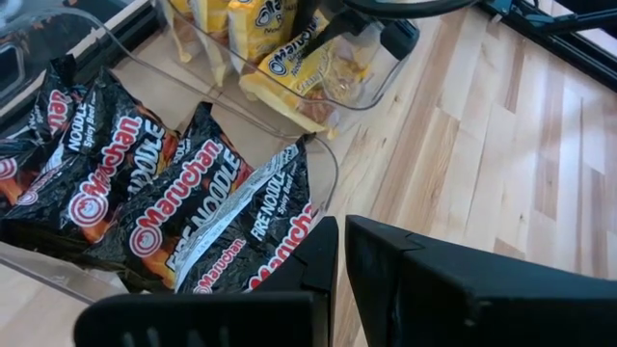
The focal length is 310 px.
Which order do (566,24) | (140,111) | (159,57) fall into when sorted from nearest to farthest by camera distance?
1. (140,111)
2. (159,57)
3. (566,24)

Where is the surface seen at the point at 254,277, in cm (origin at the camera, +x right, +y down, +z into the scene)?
(-3.3, 5.9, 18.2)

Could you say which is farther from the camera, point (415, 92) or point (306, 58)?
point (415, 92)

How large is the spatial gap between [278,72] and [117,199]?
19.2 centimetres

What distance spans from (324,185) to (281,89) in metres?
0.116

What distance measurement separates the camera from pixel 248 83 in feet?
1.067

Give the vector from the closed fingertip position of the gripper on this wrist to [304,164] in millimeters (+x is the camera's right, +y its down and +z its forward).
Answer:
(-15, -27, 97)

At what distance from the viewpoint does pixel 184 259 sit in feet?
0.606

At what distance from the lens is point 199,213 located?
236mm

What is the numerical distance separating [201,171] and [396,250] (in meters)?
0.197

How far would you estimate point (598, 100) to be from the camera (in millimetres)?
589

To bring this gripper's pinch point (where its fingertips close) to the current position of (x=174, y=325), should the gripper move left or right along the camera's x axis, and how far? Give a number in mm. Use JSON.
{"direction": "left", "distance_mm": 26}

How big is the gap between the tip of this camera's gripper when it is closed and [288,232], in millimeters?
103

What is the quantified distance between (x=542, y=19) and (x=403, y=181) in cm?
50.0

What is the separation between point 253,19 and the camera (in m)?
0.291

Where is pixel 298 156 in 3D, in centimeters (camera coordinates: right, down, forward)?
(-0.9, -1.3, 20.6)

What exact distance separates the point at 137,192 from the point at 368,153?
0.260 meters

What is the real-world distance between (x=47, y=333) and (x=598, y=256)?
628 mm

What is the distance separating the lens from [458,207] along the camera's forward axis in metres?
0.396

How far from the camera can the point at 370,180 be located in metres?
0.376

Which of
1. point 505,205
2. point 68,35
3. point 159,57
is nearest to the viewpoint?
point 68,35

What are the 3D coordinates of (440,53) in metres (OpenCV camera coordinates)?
(0.212, -0.204, 0.512)

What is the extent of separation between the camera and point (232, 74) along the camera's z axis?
14.89 inches

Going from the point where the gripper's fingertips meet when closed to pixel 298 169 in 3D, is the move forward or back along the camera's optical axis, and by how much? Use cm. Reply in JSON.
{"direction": "forward", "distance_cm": 9.5}

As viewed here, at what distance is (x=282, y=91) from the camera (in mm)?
324

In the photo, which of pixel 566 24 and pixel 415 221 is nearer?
pixel 415 221

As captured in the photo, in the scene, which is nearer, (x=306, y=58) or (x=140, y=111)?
(x=140, y=111)
